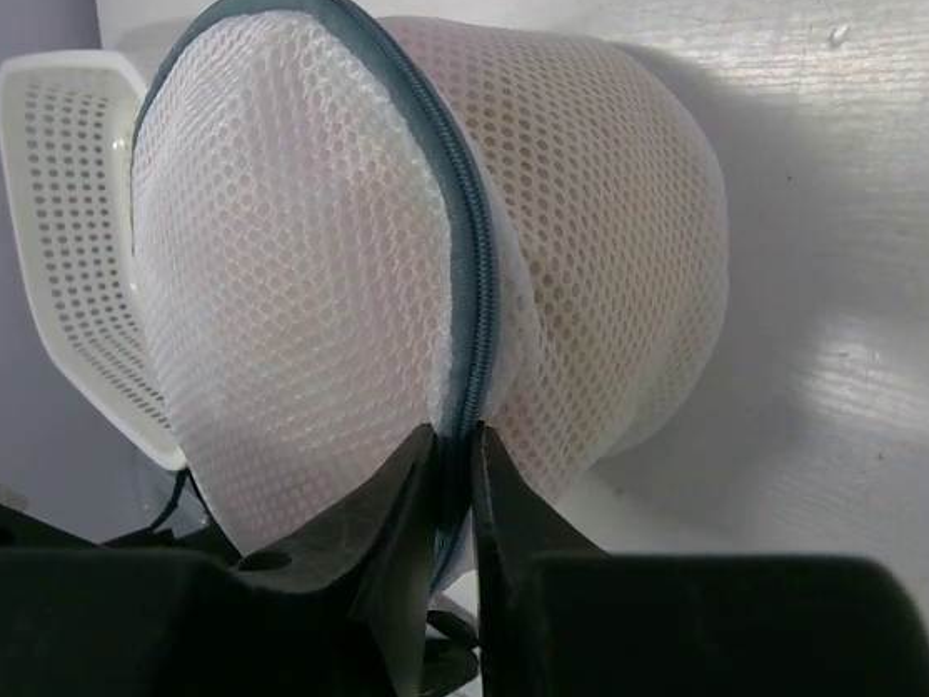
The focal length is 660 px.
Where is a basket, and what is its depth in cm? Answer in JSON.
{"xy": [67, 104], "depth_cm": 53.2}
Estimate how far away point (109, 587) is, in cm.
3.3
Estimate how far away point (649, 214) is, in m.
0.17
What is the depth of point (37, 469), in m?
0.66
